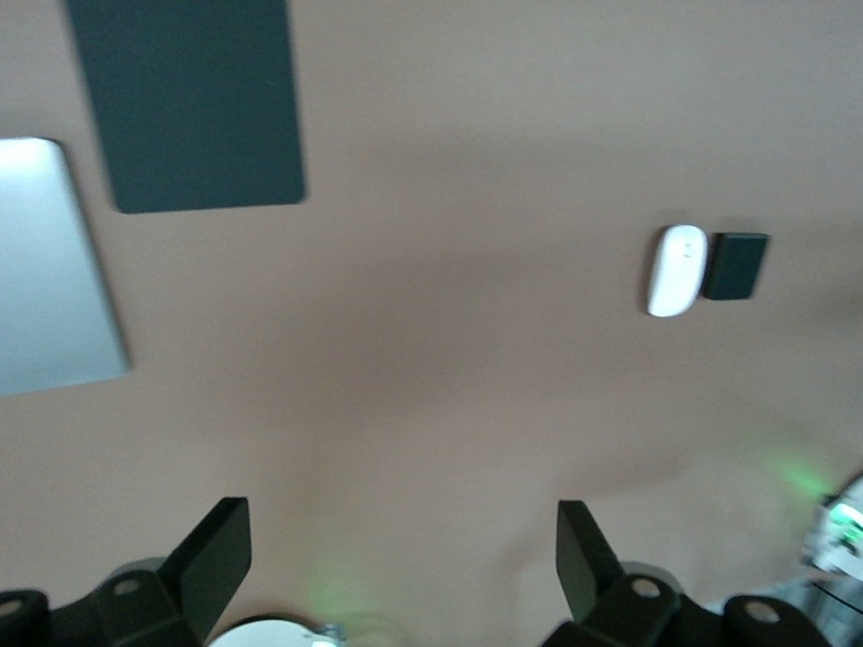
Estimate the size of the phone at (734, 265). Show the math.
True size ≈ 8.3 cm
Endpoints: (727, 299), (741, 233)
Size in the image = √((741 - 727)² + (299 - 233)²) = 67 px
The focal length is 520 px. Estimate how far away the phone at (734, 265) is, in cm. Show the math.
Distance = focal length · true size / size in the image = 520 · 8.3 / 67 = 64.4 cm
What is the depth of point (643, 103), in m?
0.55
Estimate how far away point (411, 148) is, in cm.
49.6
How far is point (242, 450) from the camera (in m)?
0.56
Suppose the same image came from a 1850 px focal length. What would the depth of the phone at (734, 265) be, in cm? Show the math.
Distance = focal length · true size / size in the image = 1850 · 8.3 / 67 = 229.2 cm
